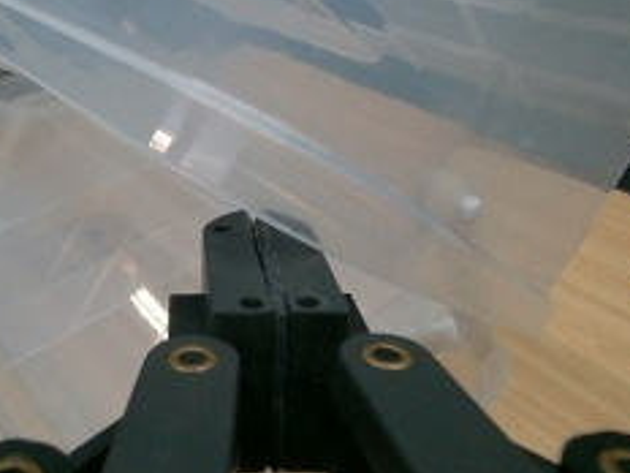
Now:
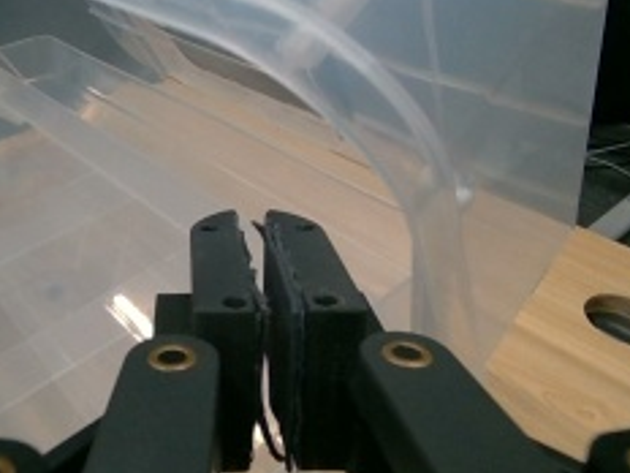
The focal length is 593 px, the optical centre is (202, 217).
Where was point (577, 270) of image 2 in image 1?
[628, 234]
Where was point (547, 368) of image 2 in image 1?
[601, 324]
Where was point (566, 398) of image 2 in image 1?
[622, 352]
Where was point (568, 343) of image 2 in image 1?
[624, 303]
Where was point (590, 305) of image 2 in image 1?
out of view
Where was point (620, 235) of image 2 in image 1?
out of view
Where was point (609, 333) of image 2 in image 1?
out of view
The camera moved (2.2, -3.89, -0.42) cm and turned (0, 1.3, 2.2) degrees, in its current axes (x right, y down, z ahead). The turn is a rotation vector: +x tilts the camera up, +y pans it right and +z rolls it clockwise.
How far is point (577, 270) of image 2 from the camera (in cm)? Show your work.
Match in image 1: (628, 234)
Lens distortion: small
Corrected for the turn = (628, 234) rotated by (0, -1.3, -2.2) degrees = (608, 218)
Parallax in y = 218 - 270 = -52 px
Pixels from centre = 218 - 217 = 1 px
Depth = (focal length * move down - pixels from centre * move ahead) / parallax = (593 * (-3.89) - 1 * (-0.42)) / (-52) = (-2306.77 - (-0.42)) / (-52) = -2306.35 / (-52) = 44.4 cm
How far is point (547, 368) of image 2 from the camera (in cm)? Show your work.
Match in image 1: (601, 324)
Lens distortion: small
Corrected for the turn = (601, 324) rotated by (0, -1.3, -2.2) degrees = (585, 307)
Parallax in y = 307 - 368 = -61 px
Pixels from centre = 307 - 217 = 90 px
Depth = (focal length * move down - pixels from centre * move ahead) / parallax = (593 * (-3.89) - 90 * (-0.42)) / (-61) = (-2306.77 - (-37.8)) / (-61) = -2268.97 / (-61) = 37.2 cm
